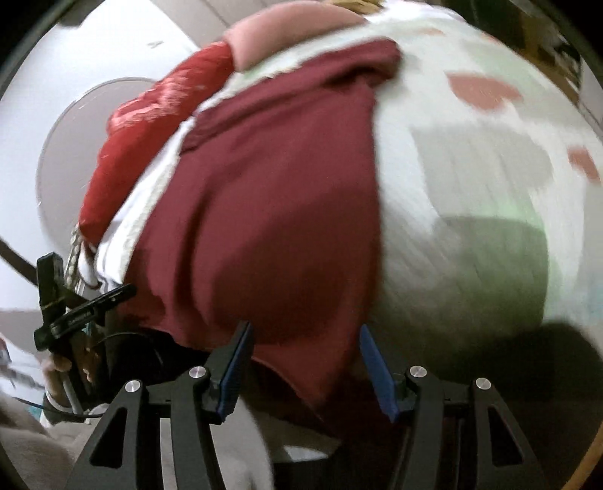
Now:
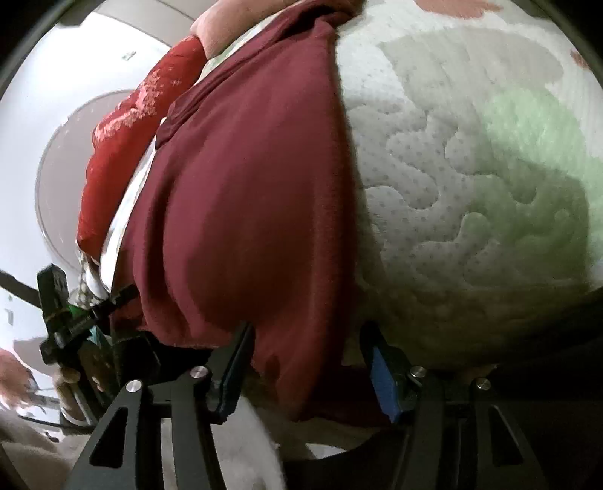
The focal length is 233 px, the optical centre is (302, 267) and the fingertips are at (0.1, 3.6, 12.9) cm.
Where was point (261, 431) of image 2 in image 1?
[255, 431]
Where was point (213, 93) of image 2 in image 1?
[248, 119]
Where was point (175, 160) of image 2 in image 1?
[200, 173]
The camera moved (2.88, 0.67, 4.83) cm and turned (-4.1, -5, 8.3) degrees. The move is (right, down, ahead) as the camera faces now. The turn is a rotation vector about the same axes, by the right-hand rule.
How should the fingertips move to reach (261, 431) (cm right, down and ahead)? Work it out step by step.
In image 1: (255, 431)
Lens distortion: too large to triangulate
Depth by eye ≈ 16.5 cm
Right of the camera ≈ -3.7 cm
Down from the camera ≈ 14.4 cm
From the fingertips = (right, down, depth) - fingertips = (-3.7, 14.4, 16.5) - (0.1, 3.6, 12.9) = (-3.8, 10.8, 3.6) cm
Between the fingers? no
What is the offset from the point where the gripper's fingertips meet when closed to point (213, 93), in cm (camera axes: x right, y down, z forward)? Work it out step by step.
In image 1: (248, 119)
Lens distortion: too large to triangulate
Depth by eye ≈ 18.7 cm
Right of the camera ≈ -9.8 cm
Down from the camera ≈ -19.0 cm
From the fingertips = (right, down, depth) - fingertips = (-9.8, -19.0, 18.7) - (0.1, 3.6, 12.9) = (-9.9, -22.6, 5.8) cm
Between the fingers? no
